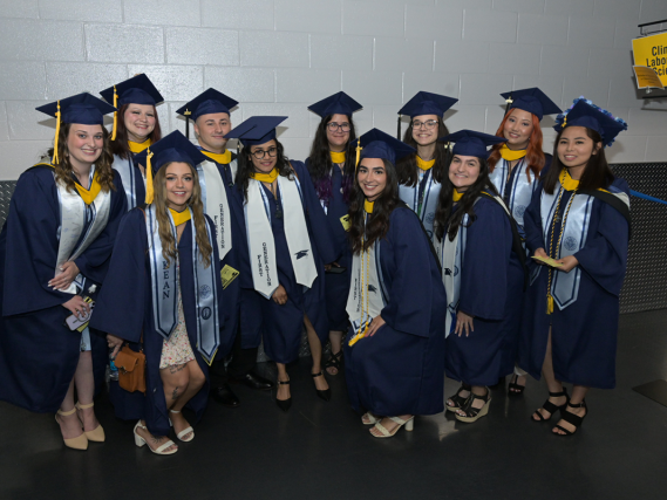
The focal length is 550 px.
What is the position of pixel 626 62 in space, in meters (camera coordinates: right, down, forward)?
(2.77, -1.78, 5.10)

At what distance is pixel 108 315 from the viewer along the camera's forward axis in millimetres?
2814

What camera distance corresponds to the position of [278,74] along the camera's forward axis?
164 inches

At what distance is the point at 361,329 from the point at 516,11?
322 centimetres

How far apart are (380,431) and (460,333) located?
75cm

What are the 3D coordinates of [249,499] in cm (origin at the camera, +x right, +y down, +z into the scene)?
(-41, 121, 266)

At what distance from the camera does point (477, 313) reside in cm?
307

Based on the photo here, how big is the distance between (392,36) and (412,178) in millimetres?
1472

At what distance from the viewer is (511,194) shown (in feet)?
11.9

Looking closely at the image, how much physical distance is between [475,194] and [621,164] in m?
2.76

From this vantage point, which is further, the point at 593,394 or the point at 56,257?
the point at 593,394

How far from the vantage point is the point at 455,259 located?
3.20 metres

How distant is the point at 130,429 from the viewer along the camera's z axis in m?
3.34

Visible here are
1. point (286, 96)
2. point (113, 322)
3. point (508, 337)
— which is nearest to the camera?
point (113, 322)

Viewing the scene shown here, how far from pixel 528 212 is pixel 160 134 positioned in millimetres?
2423

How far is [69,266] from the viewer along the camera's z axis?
297 cm

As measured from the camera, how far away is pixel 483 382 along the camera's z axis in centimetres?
328

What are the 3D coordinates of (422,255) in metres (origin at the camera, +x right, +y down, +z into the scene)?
(0.48, 0.03, 2.94)

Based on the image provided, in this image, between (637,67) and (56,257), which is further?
(637,67)

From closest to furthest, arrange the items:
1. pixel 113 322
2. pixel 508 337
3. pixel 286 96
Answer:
1. pixel 113 322
2. pixel 508 337
3. pixel 286 96

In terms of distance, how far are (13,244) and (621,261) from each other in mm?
3224

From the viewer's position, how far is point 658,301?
5469mm
